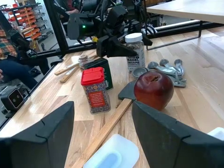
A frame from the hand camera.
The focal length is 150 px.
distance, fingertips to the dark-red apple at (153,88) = 17.2 cm.
